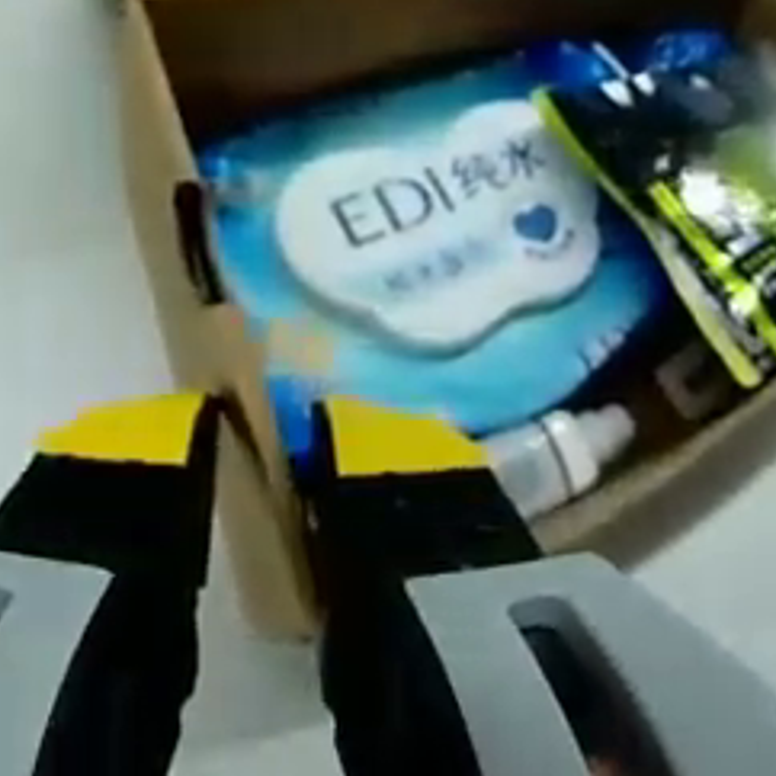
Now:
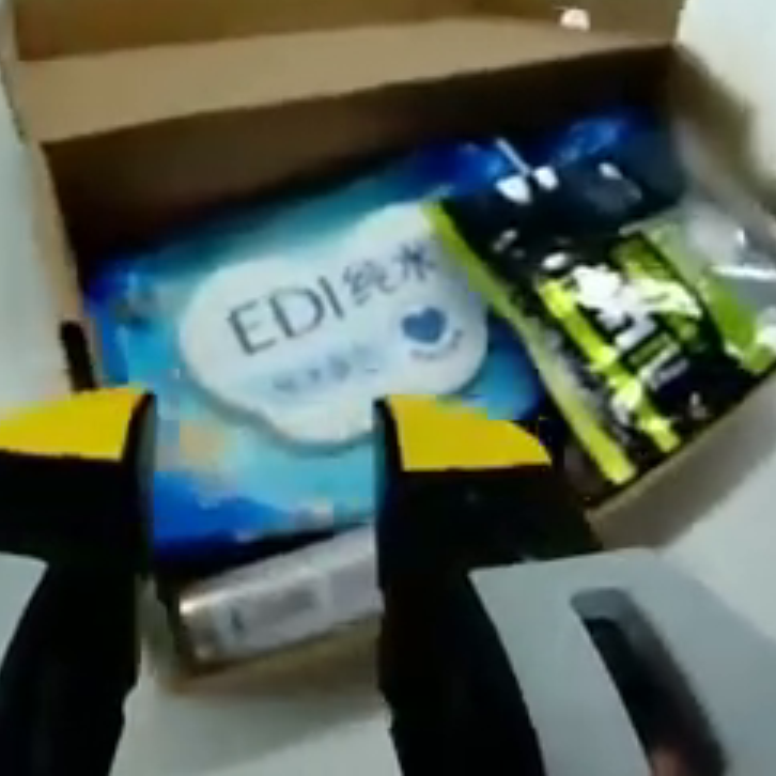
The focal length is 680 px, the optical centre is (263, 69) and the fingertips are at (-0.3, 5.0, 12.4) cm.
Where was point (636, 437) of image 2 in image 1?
[756, 343]
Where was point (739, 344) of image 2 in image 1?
out of view
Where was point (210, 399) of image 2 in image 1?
[312, 297]
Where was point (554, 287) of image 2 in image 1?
[664, 189]
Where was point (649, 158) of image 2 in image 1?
[738, 76]
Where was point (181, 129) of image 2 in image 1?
out of view
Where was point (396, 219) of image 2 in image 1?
[501, 114]
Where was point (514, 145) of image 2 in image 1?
[611, 51]
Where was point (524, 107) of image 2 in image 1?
[617, 16]
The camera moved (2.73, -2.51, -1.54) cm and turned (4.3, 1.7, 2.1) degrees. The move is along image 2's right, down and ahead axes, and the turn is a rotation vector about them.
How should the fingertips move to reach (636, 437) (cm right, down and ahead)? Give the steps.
Match in image 1: (756, 343)
Lens distortion: too large to triangulate
Estimated depth ≈ 15.4 cm
Right of the camera ≈ 10.8 cm
Down from the camera ≈ 10.7 cm
From the fingertips = (right, down, depth) - fingertips = (10.8, 10.7, 15.4) - (-0.3, 5.0, 12.4) = (11.1, 5.7, 3.0) cm
Would the fingertips close on that exact spot? no
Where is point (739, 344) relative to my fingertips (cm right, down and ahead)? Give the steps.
Match in image 1: out of view, so can't triangulate
Estimated depth ≈ 17.9 cm
Right of the camera ≈ 16.5 cm
Down from the camera ≈ 9.6 cm
From the fingertips = (right, down, depth) - fingertips = (16.5, 9.6, 17.9) - (-0.3, 5.0, 12.4) = (16.8, 4.6, 5.5) cm
Would the fingertips close on that exact spot? no
